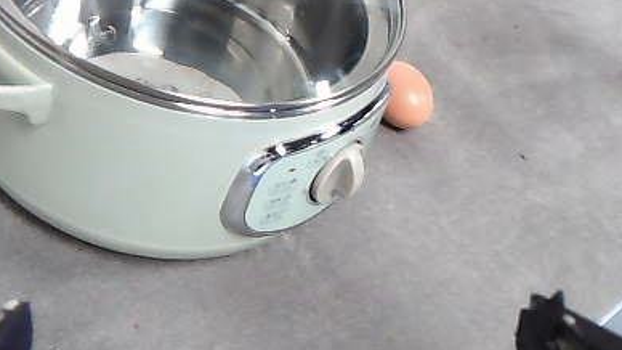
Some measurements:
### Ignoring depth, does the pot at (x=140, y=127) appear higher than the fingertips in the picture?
Yes.

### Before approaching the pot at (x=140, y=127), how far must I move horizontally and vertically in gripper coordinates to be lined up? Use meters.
The sideways and vertical offset from the gripper's axis to the pot at (x=140, y=127) is 0.062 m to the left and 0.022 m down.

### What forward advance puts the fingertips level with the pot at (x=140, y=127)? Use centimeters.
The remaining forward travel before the fingers are even with the pot at (x=140, y=127) is 19.7 cm.

